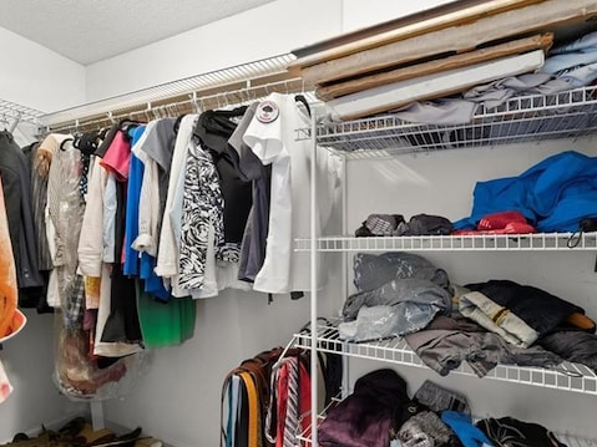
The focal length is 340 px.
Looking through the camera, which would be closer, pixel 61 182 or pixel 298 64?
pixel 298 64

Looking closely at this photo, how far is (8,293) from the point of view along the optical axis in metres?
0.59

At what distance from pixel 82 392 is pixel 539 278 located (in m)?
2.03

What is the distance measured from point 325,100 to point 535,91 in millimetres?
529

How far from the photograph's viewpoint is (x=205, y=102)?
1.64 metres

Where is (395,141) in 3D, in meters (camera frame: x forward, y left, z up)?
(1.09, -0.32, 0.27)

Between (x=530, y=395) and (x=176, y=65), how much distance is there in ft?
7.15

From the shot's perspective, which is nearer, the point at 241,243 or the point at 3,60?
the point at 241,243

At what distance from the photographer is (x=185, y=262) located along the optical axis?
1.16m

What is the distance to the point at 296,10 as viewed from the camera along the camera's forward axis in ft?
5.18

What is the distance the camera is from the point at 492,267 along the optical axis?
3.48ft

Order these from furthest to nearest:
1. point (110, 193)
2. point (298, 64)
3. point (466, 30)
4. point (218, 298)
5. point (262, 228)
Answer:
point (218, 298) > point (110, 193) > point (262, 228) > point (298, 64) > point (466, 30)

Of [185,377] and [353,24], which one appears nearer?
[353,24]

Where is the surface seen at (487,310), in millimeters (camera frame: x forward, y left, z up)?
(863, -519, -239)

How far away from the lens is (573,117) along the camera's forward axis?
0.84 meters

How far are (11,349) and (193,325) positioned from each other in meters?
1.08

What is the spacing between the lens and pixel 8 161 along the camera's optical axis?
1.57 meters

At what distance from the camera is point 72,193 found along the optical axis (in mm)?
1547

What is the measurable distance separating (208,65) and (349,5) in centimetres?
84

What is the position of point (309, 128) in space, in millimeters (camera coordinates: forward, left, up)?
(1052, -40, 291)

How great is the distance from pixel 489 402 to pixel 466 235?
638 millimetres

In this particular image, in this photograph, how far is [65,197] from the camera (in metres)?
1.55

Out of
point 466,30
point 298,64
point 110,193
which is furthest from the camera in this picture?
point 110,193
